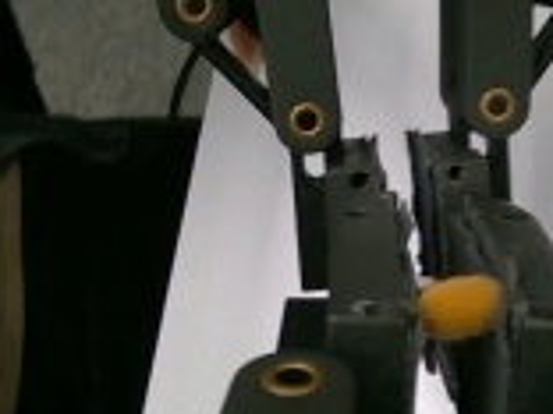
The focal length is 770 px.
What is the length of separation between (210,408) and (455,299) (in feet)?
0.594

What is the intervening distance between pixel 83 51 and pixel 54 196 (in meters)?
0.732

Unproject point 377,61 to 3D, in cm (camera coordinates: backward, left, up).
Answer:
(-29.6, -4.0, 5.6)

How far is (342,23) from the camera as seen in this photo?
1.007ft

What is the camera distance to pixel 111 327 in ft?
1.273

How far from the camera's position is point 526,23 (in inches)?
4.33

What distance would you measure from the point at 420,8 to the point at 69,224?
0.212 meters

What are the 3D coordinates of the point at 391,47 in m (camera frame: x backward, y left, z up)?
(-0.297, -0.046, 0.062)

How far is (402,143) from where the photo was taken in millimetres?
278

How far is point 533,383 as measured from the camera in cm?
7.3

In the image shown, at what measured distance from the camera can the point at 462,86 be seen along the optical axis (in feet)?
0.376

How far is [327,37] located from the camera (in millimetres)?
113

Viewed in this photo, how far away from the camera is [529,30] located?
0.362 feet

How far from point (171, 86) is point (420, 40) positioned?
773mm

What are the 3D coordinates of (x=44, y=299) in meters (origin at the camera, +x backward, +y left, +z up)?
(-0.389, 0.112, -0.045)

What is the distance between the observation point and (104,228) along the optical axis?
0.407 metres

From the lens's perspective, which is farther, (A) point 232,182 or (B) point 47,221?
(B) point 47,221

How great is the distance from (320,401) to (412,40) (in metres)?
0.250

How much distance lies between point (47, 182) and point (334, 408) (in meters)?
0.371
